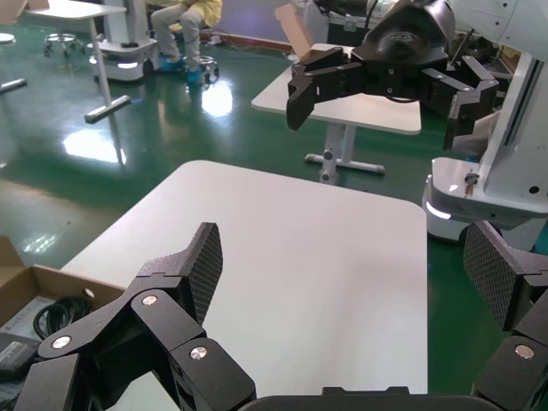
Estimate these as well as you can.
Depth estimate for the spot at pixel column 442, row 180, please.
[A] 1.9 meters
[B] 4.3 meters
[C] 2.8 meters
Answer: A
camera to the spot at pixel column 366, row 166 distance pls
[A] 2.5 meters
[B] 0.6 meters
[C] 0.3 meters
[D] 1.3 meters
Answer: A
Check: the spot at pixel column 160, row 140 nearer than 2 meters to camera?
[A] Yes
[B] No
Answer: B
